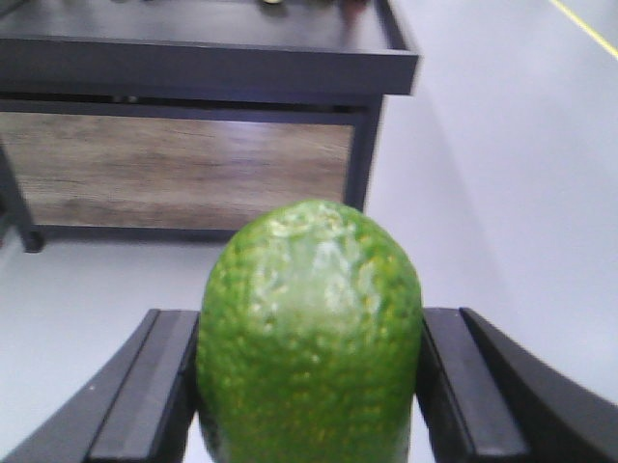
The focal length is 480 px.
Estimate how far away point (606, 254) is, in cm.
167.5
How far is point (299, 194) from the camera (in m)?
1.37
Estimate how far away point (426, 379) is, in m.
0.11
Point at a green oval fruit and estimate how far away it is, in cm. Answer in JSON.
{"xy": [310, 338], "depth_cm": 9.5}
